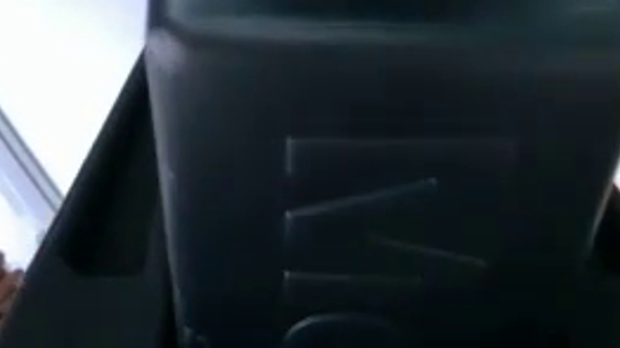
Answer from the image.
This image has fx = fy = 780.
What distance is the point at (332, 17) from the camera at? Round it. Depth: 0.05 metres.
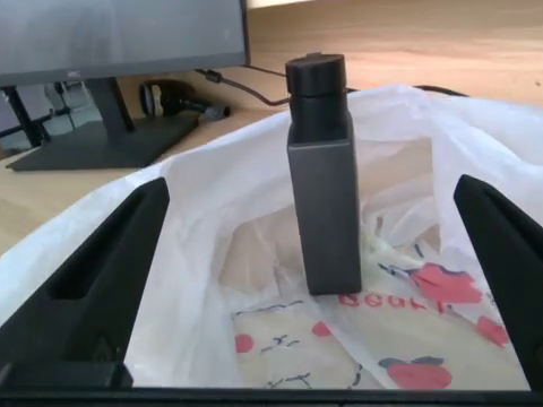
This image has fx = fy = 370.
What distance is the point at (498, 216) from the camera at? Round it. Depth: 0.09 metres.
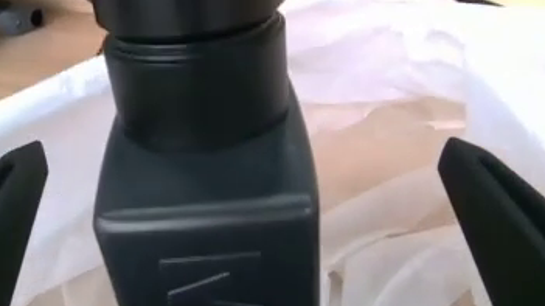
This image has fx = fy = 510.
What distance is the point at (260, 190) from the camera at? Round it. Depth: 0.08 metres.
